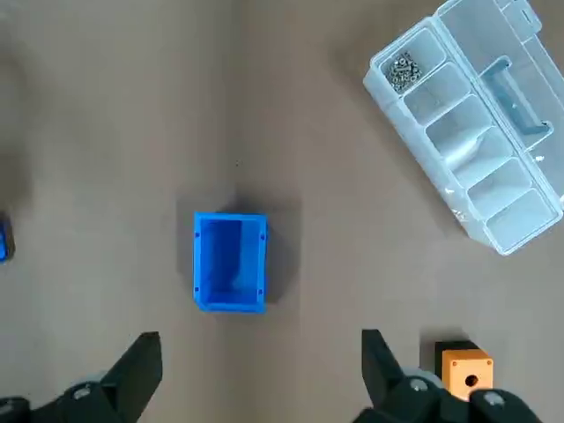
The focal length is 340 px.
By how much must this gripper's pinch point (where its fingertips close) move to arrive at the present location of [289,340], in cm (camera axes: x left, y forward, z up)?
(-2.0, 47.9, -18.3)

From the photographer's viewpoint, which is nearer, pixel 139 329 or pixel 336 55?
pixel 336 55

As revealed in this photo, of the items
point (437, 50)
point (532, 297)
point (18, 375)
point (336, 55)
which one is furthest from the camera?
point (18, 375)

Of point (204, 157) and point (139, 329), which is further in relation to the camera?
point (139, 329)

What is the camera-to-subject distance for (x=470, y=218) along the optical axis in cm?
54.3

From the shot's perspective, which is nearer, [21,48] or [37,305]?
[21,48]

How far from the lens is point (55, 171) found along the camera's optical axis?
61.0 cm

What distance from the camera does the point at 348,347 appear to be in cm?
63.3

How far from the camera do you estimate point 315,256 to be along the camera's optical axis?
616 mm

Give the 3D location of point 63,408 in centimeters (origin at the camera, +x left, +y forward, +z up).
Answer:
(5.8, 9.0, -5.2)

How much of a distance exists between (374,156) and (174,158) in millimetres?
352

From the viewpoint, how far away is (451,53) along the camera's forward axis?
0.479 m

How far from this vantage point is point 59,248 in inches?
24.64

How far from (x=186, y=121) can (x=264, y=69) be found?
0.533 feet

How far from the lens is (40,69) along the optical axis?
59.0cm

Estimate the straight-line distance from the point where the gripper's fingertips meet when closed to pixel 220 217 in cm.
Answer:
39.2

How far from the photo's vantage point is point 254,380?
2.115 ft

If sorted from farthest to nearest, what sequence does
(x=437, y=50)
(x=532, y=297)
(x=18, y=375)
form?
(x=18, y=375) > (x=532, y=297) > (x=437, y=50)

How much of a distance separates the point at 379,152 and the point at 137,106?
429 mm

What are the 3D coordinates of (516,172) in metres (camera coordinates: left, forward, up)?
(-0.357, 0.517, 0.062)

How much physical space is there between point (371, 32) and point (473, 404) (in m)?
0.604

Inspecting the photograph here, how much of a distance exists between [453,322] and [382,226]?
0.733 ft

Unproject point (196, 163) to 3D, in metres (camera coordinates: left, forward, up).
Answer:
(0.154, 0.602, 0.088)

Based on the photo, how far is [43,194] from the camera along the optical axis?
2.018 ft

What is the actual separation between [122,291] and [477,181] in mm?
627

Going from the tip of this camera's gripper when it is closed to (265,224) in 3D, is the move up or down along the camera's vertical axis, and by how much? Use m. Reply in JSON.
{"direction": "up", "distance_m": 0.037}

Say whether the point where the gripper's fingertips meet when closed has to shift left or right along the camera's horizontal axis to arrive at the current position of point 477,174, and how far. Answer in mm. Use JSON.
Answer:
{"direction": "right", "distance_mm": 302}
